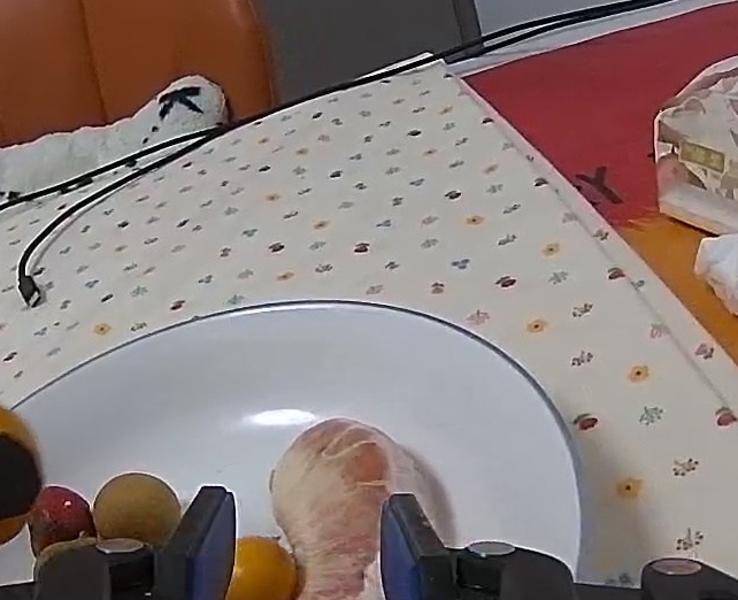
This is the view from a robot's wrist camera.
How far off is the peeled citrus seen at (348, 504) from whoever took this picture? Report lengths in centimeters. About 23.0 cm from the camera.
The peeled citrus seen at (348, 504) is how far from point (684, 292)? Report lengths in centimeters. Roughly 16.0 cm in a straight line.
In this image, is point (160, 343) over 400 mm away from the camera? no
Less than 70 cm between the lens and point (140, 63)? no
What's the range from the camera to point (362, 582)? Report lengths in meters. About 0.209 m from the camera.
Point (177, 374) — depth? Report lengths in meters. It's about 0.294 m away.
